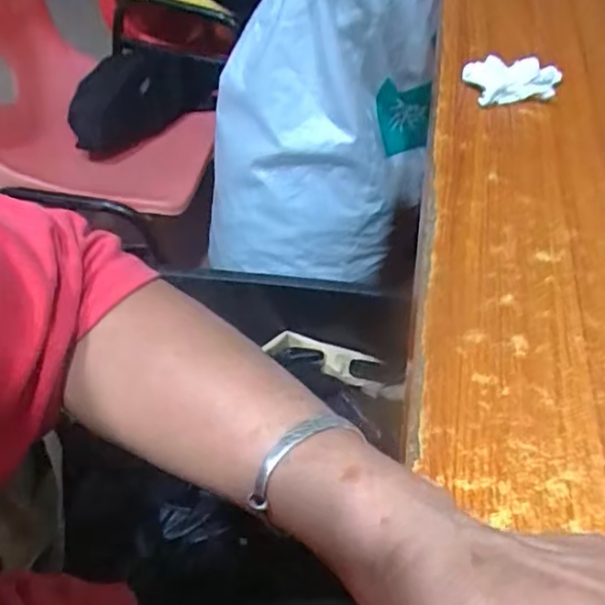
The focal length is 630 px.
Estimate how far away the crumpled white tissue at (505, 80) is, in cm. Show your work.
Opposite edges: (463, 81), (561, 72)
True size: about 7.9 cm
Apparent size = sqrt((561 - 463)^2 + (81 - 72)^2) = 98 px
Distance from the camera = focal length * true size / apparent size = 630 * 7.9 / 98 = 50.8 cm
